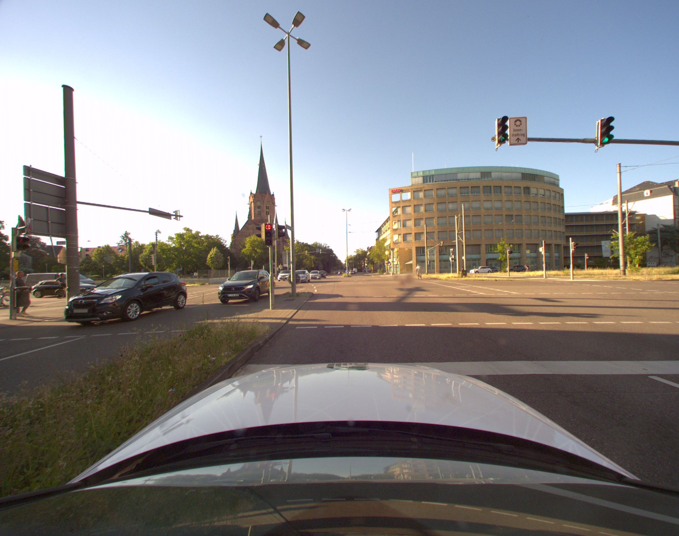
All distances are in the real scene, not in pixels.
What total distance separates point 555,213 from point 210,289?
270 ft

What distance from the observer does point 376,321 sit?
6.98 meters

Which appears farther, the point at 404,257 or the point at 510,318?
the point at 404,257

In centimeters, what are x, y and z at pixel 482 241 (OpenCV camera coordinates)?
(3344, -588, 6127)

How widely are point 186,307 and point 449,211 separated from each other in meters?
62.0

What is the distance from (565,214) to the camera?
70.5 meters

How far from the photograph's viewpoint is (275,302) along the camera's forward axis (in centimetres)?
1158

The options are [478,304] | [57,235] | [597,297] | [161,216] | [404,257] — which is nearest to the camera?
[478,304]

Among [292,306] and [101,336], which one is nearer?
[101,336]

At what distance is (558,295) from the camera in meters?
12.0

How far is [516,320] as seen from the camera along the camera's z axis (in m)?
6.80

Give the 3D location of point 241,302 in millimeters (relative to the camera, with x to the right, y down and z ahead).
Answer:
(-4951, 1720, 12226)

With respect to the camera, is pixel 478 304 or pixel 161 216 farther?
pixel 161 216

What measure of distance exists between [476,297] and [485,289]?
3.87 m

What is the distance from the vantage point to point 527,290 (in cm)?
1416

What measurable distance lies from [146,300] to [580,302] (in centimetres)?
1645

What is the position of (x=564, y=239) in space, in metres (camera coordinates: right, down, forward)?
(59.65, -7.15, 68.97)

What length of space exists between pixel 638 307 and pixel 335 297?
11.1 meters

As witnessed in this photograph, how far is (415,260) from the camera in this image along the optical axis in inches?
2518

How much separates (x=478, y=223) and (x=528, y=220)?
13531 mm

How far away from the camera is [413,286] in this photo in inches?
703

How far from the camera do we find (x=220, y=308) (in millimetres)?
10716

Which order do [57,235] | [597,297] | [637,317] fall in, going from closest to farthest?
[637,317] → [597,297] → [57,235]
